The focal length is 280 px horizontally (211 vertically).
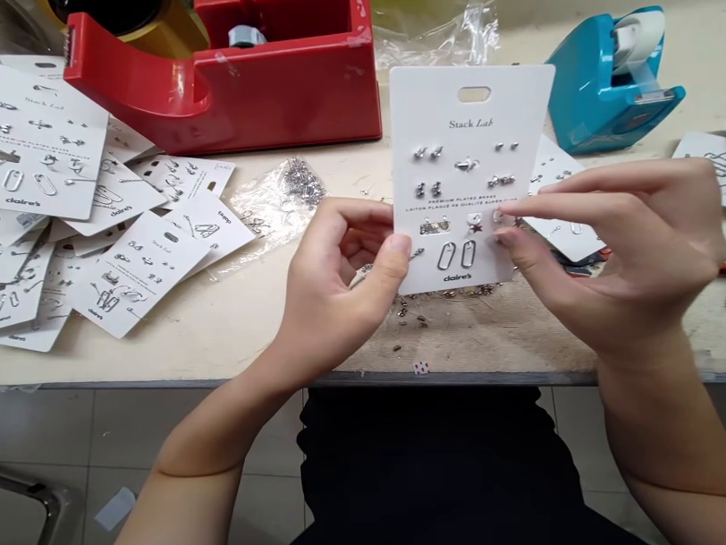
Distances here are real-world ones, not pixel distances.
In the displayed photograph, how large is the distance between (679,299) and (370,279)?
12.2 cm

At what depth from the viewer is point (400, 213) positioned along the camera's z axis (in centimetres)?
13.8

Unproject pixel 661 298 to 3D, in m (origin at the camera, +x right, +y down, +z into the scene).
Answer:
(0.117, 0.014, 0.113)

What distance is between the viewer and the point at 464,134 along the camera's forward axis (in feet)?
0.404

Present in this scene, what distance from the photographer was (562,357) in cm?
22.2

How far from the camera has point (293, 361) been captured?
5.71 inches

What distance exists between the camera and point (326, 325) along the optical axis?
0.437 feet

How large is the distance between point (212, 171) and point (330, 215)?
196 millimetres

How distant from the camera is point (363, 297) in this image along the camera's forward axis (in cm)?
13.2

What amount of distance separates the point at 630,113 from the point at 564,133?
46mm

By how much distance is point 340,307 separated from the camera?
132mm

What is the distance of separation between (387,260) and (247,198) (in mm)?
188

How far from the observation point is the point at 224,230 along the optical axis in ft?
0.801

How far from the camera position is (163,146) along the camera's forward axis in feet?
0.862

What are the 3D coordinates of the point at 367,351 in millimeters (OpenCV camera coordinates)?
(3, 86, 234)

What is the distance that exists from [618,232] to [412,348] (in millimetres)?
171

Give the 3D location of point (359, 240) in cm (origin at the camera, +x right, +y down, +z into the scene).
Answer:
(-0.2, -2.6, 17.2)
